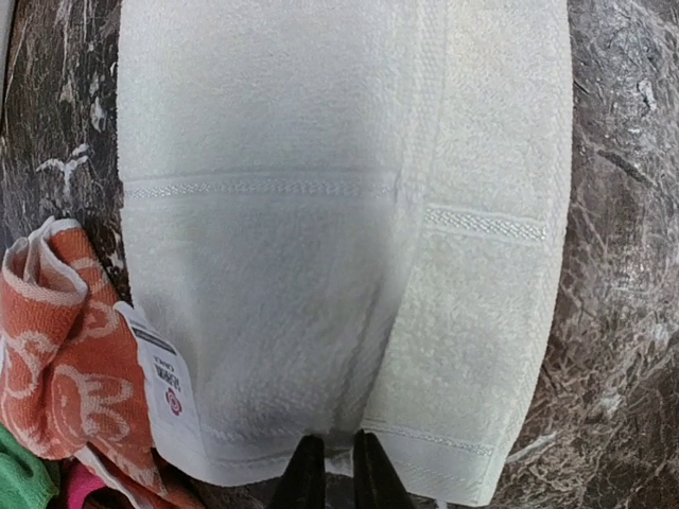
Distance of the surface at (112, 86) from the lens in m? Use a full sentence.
Looking through the camera, the surface at (112, 86) is about 0.121 metres away.
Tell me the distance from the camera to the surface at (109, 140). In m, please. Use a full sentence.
The camera sees the surface at (109, 140) at a depth of 0.129 metres.
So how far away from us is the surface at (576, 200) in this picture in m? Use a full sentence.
The estimated depth of the surface at (576, 200) from the camera is 0.073 metres.
